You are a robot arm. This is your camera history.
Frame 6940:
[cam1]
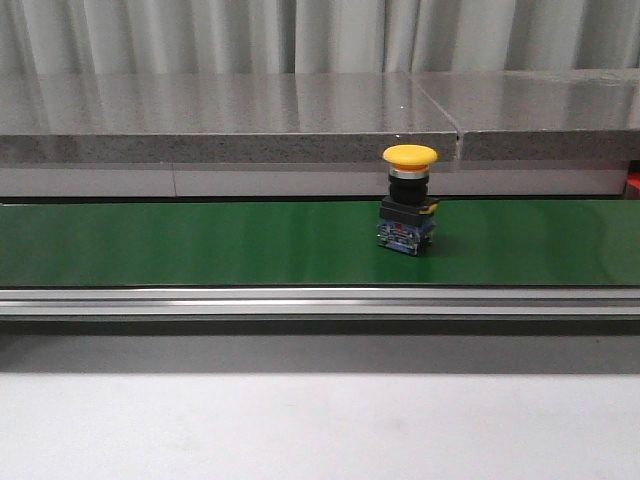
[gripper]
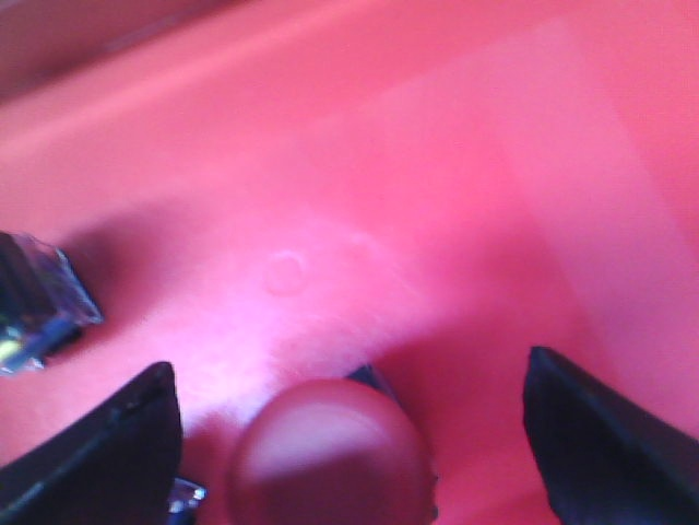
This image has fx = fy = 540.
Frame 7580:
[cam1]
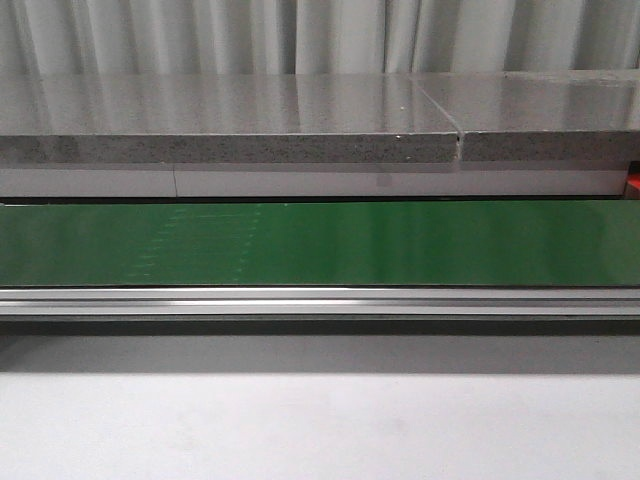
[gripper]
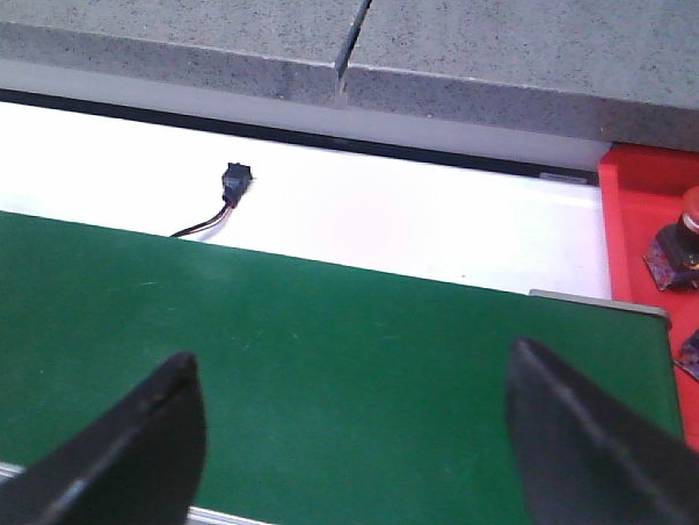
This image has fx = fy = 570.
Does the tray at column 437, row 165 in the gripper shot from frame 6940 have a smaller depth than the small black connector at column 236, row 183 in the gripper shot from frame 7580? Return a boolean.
True
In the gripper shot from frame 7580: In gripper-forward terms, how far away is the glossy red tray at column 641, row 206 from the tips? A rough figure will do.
35 cm.
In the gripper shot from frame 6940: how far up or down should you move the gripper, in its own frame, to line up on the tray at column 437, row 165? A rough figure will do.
Up 3 cm.
